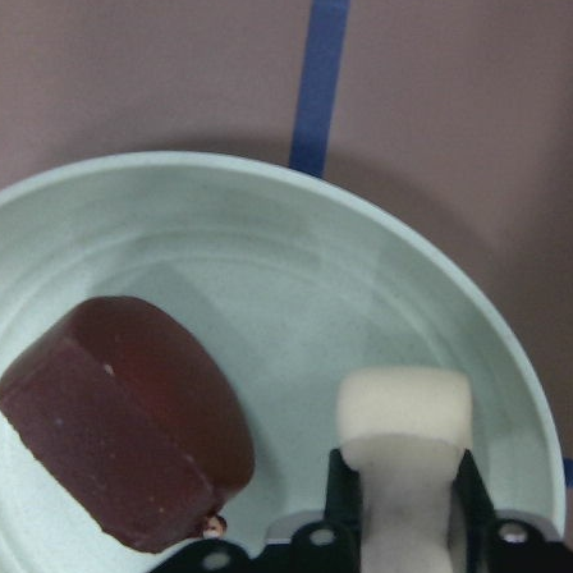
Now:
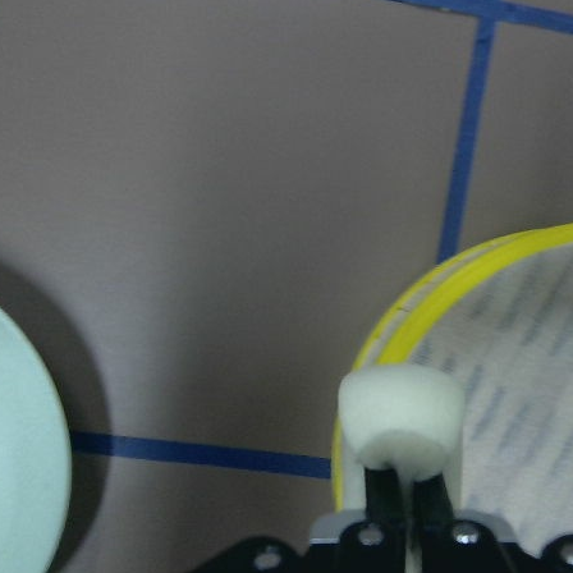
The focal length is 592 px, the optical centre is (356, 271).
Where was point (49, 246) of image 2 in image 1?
[498, 161]
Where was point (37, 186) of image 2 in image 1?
[487, 50]
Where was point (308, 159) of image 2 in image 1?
out of view
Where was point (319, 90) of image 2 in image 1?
out of view
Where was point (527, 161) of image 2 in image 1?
out of view
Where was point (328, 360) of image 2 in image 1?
out of view
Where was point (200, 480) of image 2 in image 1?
out of view
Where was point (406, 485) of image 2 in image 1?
on the gripper
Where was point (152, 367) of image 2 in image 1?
out of view
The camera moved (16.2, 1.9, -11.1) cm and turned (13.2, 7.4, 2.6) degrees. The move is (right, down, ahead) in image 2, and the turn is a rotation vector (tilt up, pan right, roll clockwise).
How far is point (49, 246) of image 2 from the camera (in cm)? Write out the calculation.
Same point in image 1: (498, 161)
Lens distortion: small
Without the rotation = (498, 161) rotated by (-13.2, -7.4, -2.6) degrees = (415, 295)
Parallax in x = 415 - 49 = 366 px
Pixels from centre = 415 - 356 = 59 px
Depth = (focal length * move right - pixels from centre * move ahead) / parallax = (592 * 16.2 - 59 * (-11.1)) / 366 = (9590.4 - (-654.9)) / 366 = 10245.3 / 366 = 28.0 cm
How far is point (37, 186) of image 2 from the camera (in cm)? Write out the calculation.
Same point in image 1: (487, 50)
Lens distortion: small
Without the rotation = (487, 50) rotated by (-13.2, -7.4, -2.6) degrees = (397, 195)
Parallax in x = 397 - 37 = 360 px
Pixels from centre = 397 - 356 = 41 px
Depth = (focal length * move right - pixels from centre * move ahead) / parallax = (592 * 16.2 - 41 * (-11.1)) / 360 = (9590.4 - (-455.1)) / 360 = 10045.5 / 360 = 27.9 cm
